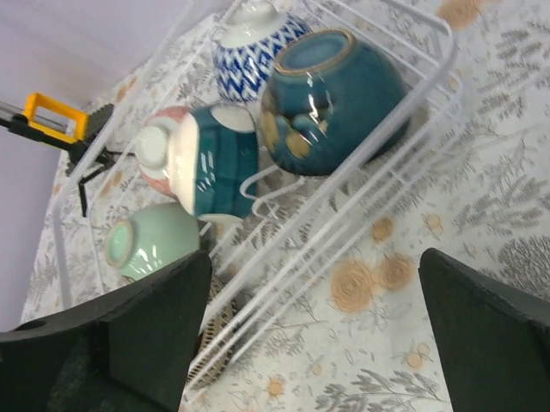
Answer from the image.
### Is the robot's tool lined up with the dark teal bowl located at 335,90, allowing 0.7 centimetres of error?
No

### Is the robot's tool lined up with the dish rack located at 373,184, allowing 5 centimetres of error?
No

### Along the gripper's pointing direction, how far is the fingertip plane from the mint green bowl located at 153,238?
14.6 centimetres

